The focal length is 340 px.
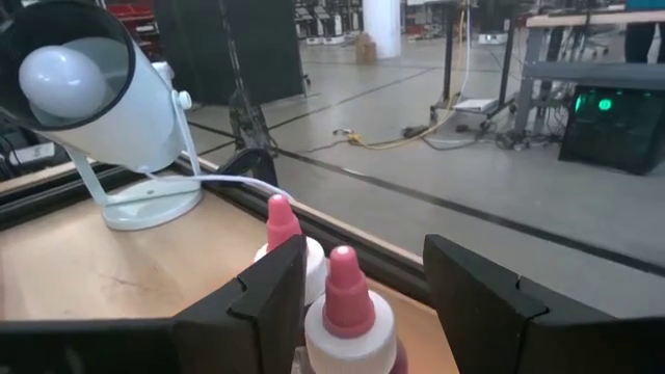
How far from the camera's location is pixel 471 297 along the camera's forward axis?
0.252 ft

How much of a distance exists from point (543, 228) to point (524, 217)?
10.4 centimetres

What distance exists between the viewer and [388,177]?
2215 millimetres

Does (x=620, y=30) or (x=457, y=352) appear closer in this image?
(x=457, y=352)

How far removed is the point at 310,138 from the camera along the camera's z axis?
3.00 meters

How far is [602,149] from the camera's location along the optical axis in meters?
2.01

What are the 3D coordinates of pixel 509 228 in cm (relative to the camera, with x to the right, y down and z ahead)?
(84.6, 18.4, 162.1)

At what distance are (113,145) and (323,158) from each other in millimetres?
2296

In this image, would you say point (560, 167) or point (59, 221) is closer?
point (59, 221)

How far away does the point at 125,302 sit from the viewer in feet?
0.82

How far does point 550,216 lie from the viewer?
165.9cm

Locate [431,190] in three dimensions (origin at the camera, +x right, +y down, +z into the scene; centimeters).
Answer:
(58.1, 0.5, 200.8)

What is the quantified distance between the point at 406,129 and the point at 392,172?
847 millimetres

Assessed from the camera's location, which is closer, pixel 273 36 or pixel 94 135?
pixel 94 135

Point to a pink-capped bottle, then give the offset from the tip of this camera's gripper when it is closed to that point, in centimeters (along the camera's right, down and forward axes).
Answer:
[348,311], offset (-0.7, 1.4, -1.8)

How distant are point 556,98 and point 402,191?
1.37 meters

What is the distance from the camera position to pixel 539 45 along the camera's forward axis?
231.2 cm

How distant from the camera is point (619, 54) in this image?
2067 mm
